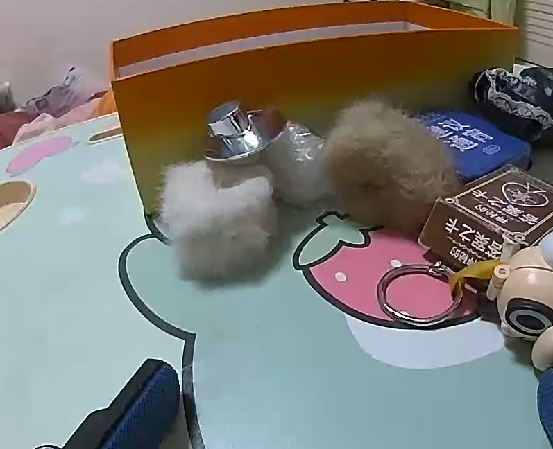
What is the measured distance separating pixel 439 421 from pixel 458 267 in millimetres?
61

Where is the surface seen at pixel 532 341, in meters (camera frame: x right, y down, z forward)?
(0.081, 0.038, 0.115)

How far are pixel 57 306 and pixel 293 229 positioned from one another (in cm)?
10.5

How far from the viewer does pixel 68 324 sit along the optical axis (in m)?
0.15

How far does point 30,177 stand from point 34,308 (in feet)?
0.47

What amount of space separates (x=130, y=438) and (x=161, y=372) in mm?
23

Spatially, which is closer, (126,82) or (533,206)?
(533,206)

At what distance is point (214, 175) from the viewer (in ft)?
0.55

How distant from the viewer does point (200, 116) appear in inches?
7.28

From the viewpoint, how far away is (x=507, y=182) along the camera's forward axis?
157mm

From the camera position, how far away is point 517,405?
0.10 metres

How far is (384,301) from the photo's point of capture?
0.460 ft

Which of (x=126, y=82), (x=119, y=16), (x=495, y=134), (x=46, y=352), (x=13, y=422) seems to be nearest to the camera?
(x=13, y=422)

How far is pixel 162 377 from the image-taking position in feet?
0.35

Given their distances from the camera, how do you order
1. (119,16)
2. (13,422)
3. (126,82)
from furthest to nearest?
(119,16)
(126,82)
(13,422)

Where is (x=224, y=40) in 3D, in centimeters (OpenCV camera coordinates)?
(-4.1, -13.1, 28.6)

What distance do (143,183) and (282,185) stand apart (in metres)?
0.07

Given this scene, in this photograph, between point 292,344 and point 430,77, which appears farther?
point 430,77

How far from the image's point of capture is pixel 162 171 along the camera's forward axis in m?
0.19

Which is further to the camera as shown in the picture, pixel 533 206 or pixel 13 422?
pixel 533 206

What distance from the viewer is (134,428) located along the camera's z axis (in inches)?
3.43

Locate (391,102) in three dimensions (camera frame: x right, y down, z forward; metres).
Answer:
(0.060, -0.067, 0.219)
